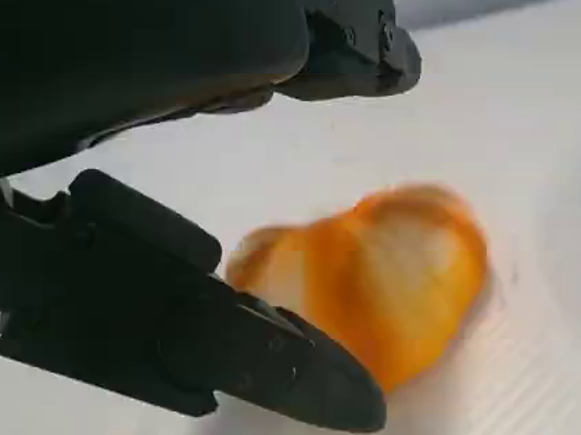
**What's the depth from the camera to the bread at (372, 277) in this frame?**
19.0 centimetres.

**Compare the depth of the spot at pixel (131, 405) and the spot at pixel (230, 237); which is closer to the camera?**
The spot at pixel (131, 405).

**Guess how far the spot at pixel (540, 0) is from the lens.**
48.0 centimetres.

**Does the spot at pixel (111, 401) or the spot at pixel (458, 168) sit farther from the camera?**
The spot at pixel (458, 168).

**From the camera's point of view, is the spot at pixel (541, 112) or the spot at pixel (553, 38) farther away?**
The spot at pixel (553, 38).

